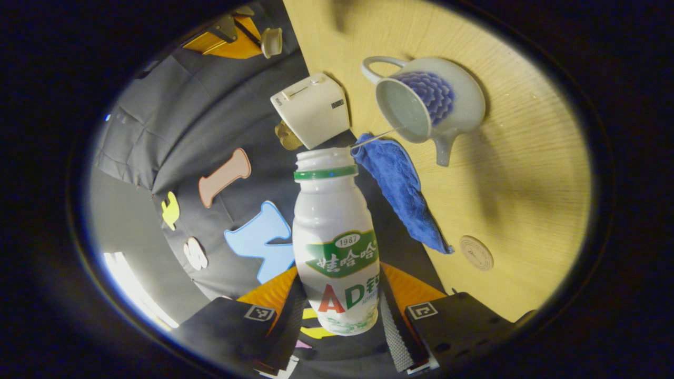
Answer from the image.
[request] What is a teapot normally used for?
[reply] Brewing and pouring tea.
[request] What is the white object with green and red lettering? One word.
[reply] Bottle
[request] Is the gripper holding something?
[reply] Yes, it is holding a white bottle.
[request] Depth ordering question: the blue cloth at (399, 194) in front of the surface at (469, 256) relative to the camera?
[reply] Nope
